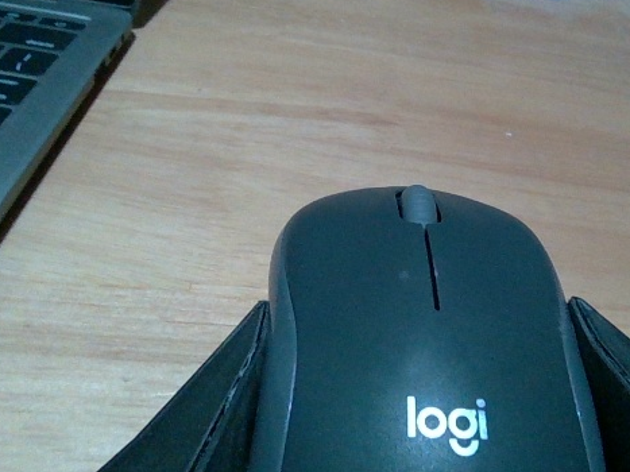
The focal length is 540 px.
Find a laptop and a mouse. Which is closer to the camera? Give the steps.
Laptop: at (12, 97), depth ≈ 17.8 cm
Mouse: at (426, 390), depth ≈ 7.7 cm
Compare the depths: 7.7 < 17.8
Answer: mouse
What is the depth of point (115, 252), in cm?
15.2
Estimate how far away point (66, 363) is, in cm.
12.5
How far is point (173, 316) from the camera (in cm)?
14.0
